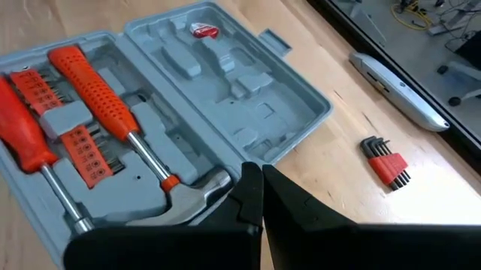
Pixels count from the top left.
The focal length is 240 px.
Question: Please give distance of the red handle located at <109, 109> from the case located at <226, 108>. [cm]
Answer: 10.1 cm

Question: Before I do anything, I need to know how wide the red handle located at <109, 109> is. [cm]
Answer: 2.2 cm

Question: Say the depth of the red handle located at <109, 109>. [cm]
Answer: 19.2 cm

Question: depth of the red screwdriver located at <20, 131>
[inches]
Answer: 6.5 in

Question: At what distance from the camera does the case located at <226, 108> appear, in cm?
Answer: 23.6 cm

